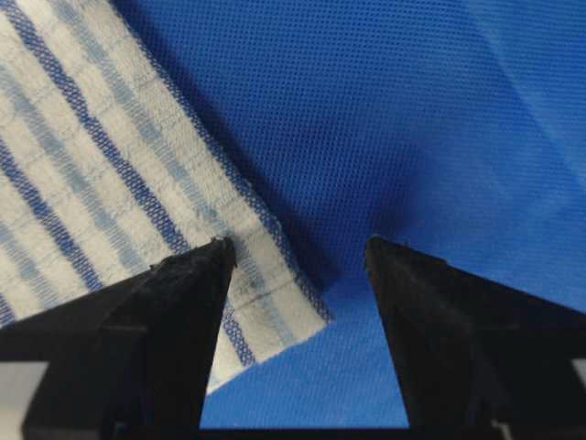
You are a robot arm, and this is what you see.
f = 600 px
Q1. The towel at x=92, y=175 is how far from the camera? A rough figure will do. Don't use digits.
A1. eighteen centimetres

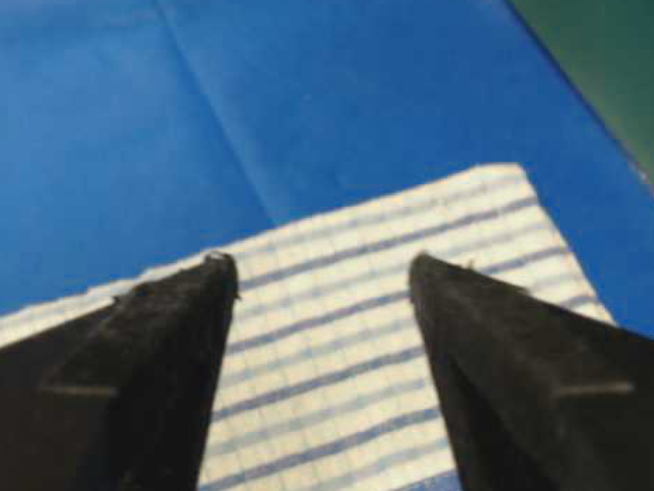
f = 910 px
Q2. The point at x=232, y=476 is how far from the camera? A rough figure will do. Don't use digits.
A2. thirty-five centimetres

